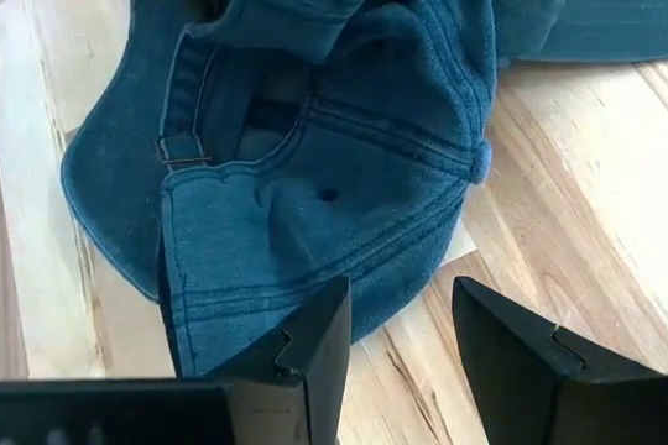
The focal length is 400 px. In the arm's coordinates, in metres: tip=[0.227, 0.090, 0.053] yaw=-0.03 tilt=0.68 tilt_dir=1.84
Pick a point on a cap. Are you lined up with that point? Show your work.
Cap: at (325, 173)
Where the gripper would land if it went straight down: (429, 309)
Offset right in the image ≈ -0.039 m
Offset up in the image ≈ 0.056 m
Image right, in the arm's axes = (cos(yaw), sin(yaw)) = (cos(-0.03), sin(-0.03)) = (1.000, -0.030)
Image up, in the arm's axes = (-sin(yaw), cos(yaw)) = (0.030, 1.000)
Move = offset right · image right + offset up · image up = -0.039 · (1.000, -0.030) + 0.056 · (0.030, 1.000) = (-0.037, 0.057) m
New position = tip + move = (0.227, 0.090) + (-0.037, 0.057) = (0.190, 0.147) m
Length of the move = √((-0.037)² + 0.057²) = 0.068 m
Lined up (within 0.02 m)? 0.068 ≥ 0.02, so no
